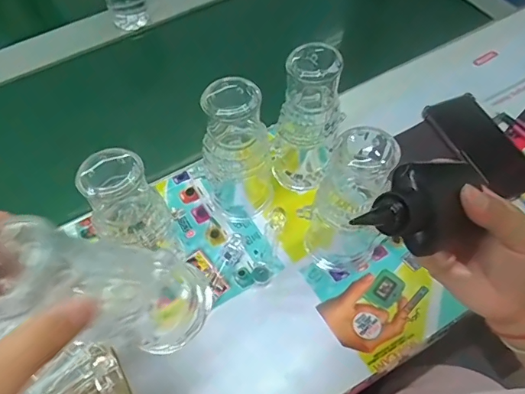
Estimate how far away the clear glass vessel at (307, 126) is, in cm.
49.8
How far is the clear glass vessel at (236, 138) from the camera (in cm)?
47.6
